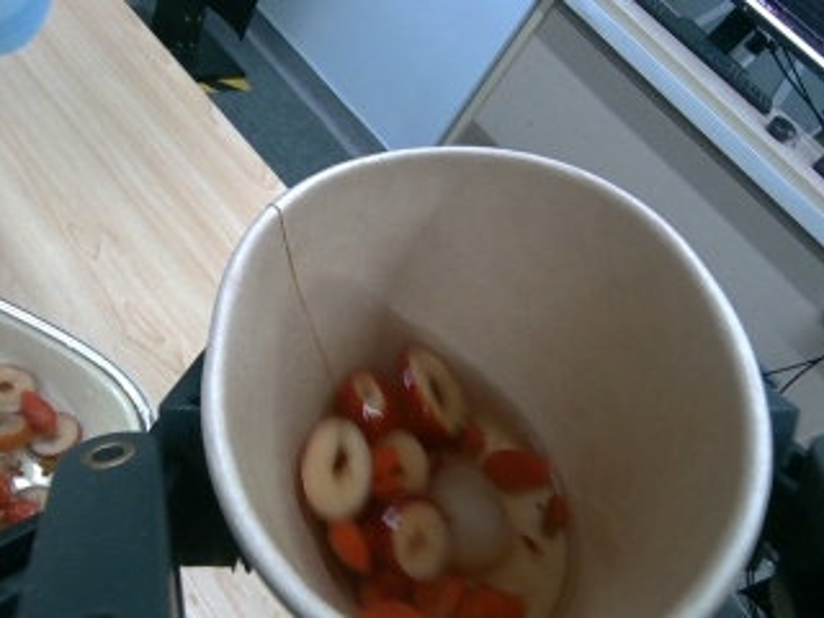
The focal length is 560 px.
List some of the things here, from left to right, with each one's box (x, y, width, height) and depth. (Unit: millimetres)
1. red date slice: [28, 412, 54, 46]; 195 mm
2. black keyboard: [636, 0, 136, 116]; 1406 mm
3. black computer mouse: [765, 116, 33, 28]; 1226 mm

